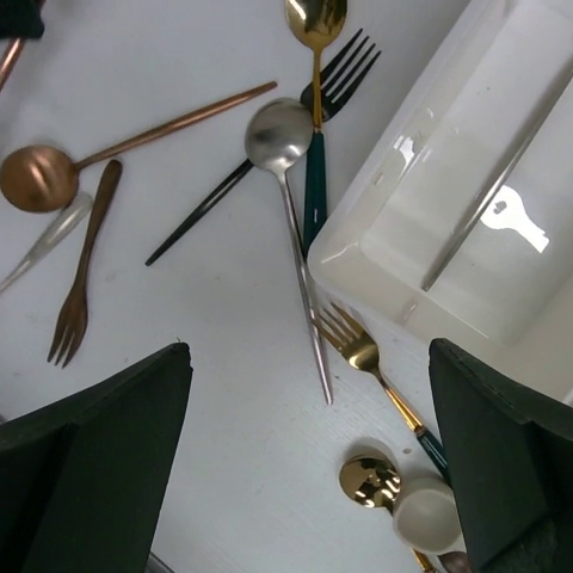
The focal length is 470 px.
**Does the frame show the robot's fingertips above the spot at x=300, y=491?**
yes

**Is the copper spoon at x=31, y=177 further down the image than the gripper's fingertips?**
no

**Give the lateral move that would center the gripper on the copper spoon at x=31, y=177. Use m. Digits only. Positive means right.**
-0.203

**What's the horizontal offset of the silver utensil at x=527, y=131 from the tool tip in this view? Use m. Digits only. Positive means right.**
+0.128

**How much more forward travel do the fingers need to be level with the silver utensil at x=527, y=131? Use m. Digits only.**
0.175

